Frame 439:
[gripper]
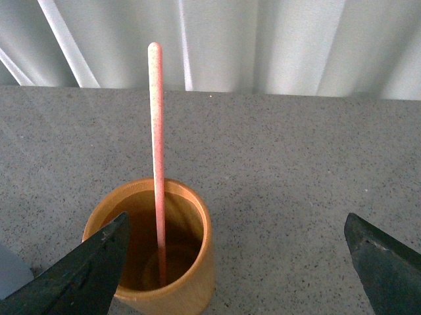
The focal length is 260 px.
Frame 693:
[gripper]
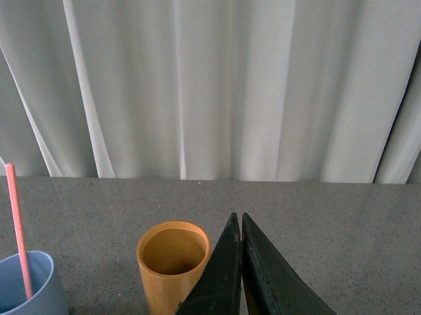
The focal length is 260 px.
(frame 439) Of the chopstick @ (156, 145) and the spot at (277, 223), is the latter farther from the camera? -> yes
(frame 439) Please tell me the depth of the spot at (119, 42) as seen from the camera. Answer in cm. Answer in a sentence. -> The range from the camera to the spot at (119, 42) is 41.0 centimeters.
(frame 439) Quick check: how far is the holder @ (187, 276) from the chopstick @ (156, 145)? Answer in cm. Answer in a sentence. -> Going straight from the holder @ (187, 276) to the chopstick @ (156, 145) covers 8.0 centimeters.
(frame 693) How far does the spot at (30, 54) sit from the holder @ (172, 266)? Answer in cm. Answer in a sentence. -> A straight line from the holder @ (172, 266) to the spot at (30, 54) would be 45.7 centimeters long.
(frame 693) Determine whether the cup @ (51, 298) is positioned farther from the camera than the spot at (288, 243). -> no
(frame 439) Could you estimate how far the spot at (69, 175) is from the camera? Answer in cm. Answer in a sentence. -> The spot at (69, 175) lies at roughly 35.4 centimeters from the camera.
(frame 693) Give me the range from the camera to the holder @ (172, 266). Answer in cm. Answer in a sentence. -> The holder @ (172, 266) appears at a camera distance of 34.1 centimeters.
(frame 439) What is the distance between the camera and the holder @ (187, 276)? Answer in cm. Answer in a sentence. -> Measured from the camera, the holder @ (187, 276) is 14.6 centimeters away.
